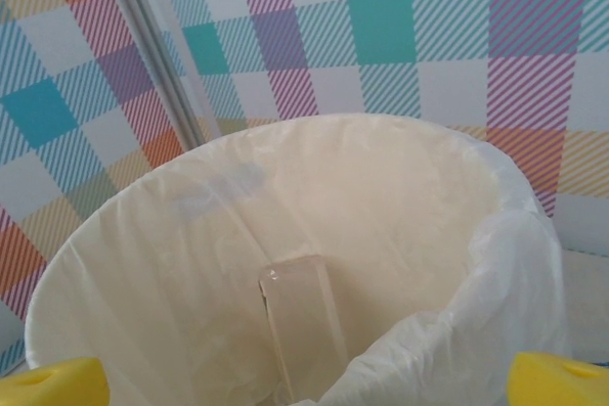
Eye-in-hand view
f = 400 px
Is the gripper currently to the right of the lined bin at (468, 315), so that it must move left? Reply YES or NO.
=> NO
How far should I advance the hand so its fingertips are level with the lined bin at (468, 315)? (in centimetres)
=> Around 4.5 cm to go.
